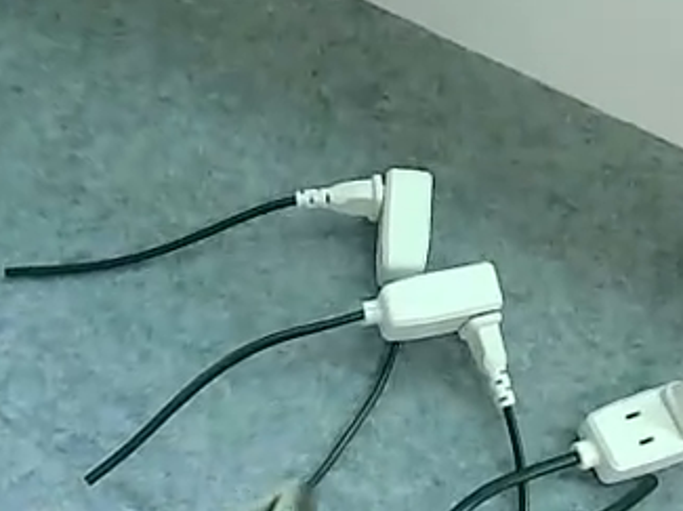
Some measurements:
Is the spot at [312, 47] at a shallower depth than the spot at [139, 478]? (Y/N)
N.
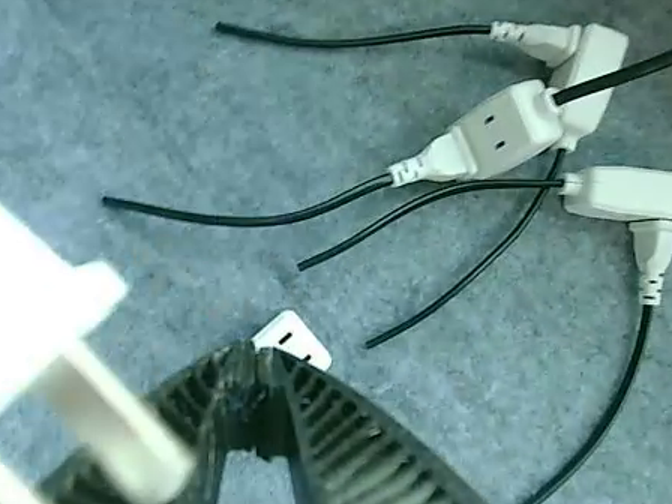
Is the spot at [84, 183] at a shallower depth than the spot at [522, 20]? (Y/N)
Y.
